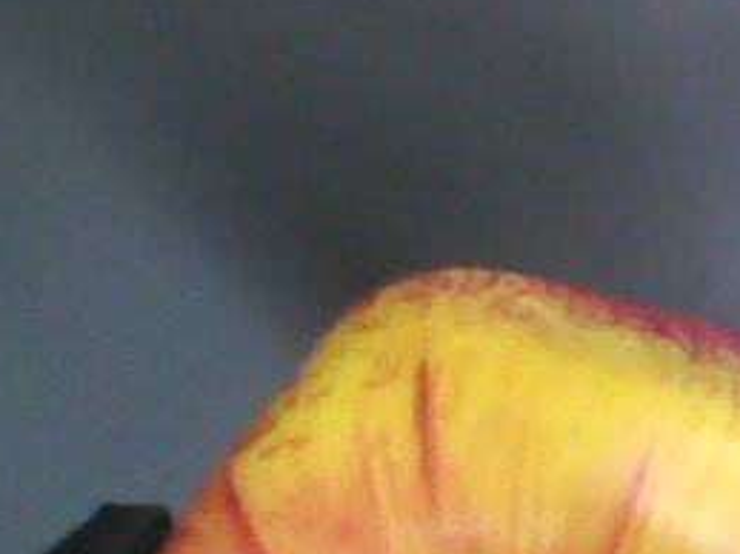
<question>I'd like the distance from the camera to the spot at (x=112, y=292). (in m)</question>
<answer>1.129 m</answer>
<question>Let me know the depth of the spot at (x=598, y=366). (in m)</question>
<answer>0.102 m</answer>
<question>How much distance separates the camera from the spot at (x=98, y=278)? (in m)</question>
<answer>1.135 m</answer>
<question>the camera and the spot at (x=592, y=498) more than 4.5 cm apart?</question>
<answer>yes</answer>
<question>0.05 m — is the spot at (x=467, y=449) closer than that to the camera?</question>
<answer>no</answer>
